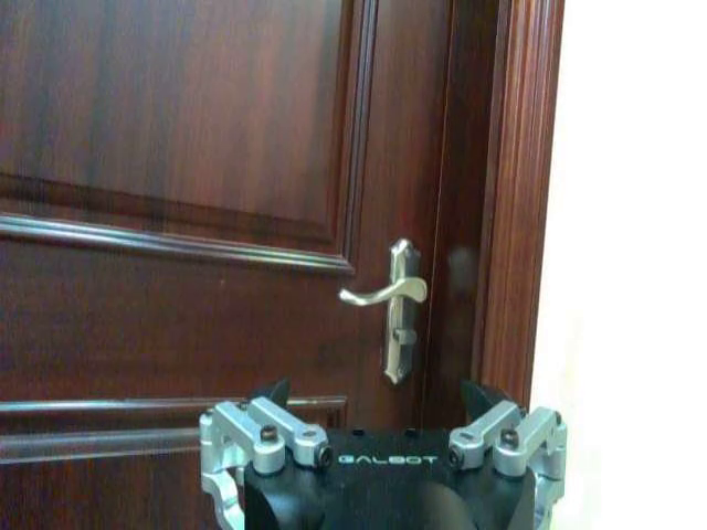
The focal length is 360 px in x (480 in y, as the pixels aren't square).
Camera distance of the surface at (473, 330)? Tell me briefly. It's roughly 16.7 in from the lens.
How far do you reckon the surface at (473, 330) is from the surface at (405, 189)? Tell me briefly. Close to 6.5 in.
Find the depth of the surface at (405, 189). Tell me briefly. Around 19.1 in.
